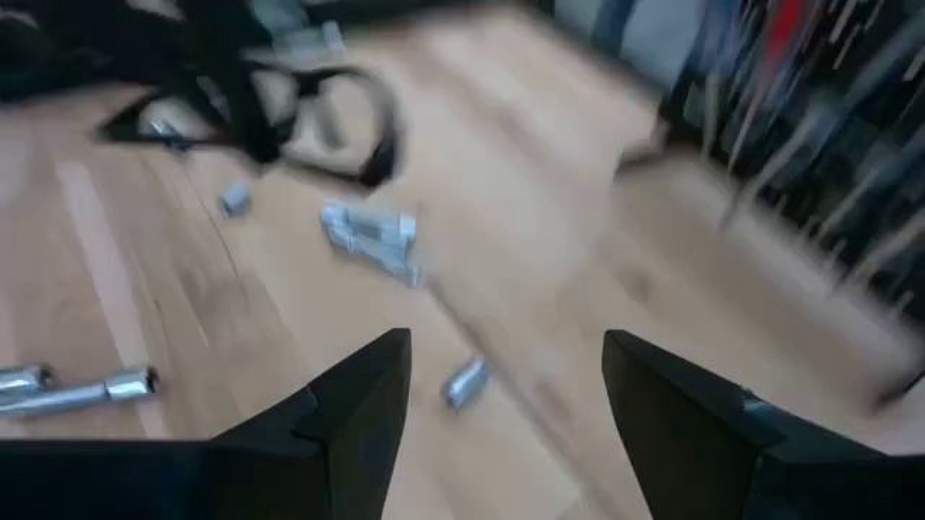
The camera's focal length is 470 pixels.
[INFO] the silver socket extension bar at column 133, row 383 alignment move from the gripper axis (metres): 0.187 to the left, 0.091 down
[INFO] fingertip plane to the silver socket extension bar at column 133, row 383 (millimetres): 112
